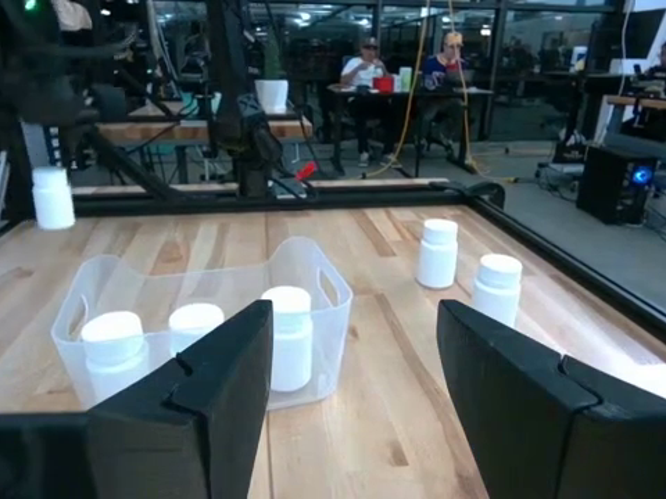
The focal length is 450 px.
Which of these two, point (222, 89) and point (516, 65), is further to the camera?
point (516, 65)

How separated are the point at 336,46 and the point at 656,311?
4.144 metres

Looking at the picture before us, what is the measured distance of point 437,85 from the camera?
3.927 m

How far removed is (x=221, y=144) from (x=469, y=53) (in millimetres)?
4172

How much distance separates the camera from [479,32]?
417.9 centimetres

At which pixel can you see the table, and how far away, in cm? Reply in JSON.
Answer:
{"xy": [366, 228], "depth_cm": 69.2}

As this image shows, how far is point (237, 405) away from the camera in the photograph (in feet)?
0.240

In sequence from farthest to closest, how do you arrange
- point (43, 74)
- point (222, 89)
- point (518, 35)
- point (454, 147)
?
1. point (454, 147)
2. point (518, 35)
3. point (222, 89)
4. point (43, 74)

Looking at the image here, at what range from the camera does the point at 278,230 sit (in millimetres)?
671

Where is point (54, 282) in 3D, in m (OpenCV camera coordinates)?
(-0.317, 0.037, 0.502)

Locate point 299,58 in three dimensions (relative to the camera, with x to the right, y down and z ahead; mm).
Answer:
(-316, -1768, 4159)

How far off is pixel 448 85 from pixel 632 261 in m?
2.108

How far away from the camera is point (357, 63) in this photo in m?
3.872

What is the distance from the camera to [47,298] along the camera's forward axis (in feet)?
1.538

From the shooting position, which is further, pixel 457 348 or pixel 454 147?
pixel 454 147

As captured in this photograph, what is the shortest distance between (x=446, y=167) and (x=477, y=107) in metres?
0.739

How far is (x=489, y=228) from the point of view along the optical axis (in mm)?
702

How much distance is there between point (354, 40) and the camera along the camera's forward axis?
4.073 meters
